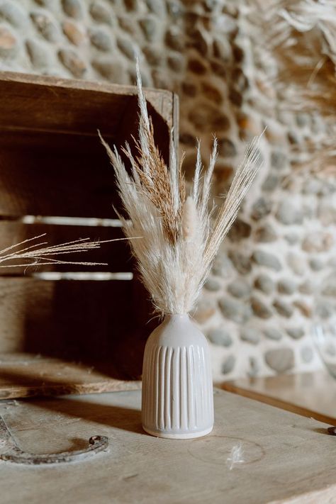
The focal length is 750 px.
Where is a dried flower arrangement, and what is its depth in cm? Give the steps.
Location: (174, 272)
Endpoints: (137, 62), (180, 437)
Size in the image = √((180 − 137)² + (437 − 62)²) = 377 px
True size ≈ 40.7 cm
Depth = focal length × true size ÷ size in the image = 750 × 40.7 ÷ 377 = 81.0 cm
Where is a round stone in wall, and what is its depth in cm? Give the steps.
Location: (234, 310)
Endpoints: (218, 301), (249, 317)
Size in the image = √((249 − 218)² + (317 − 301)²) = 35 px
True size ≈ 5.9 cm
Depth = focal length × true size ÷ size in the image = 750 × 5.9 ÷ 35 = 126.4 cm
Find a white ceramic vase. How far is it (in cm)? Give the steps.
Location: (177, 381)
Endpoints: (176, 315), (178, 438)
Size in the image = √((178 − 176)² + (438 − 315)²) = 123 px
True size ≈ 13.2 cm
Depth = focal length × true size ÷ size in the image = 750 × 13.2 ÷ 123 = 80.5 cm
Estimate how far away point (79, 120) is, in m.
1.051
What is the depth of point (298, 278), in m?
1.328
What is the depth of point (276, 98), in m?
1.309
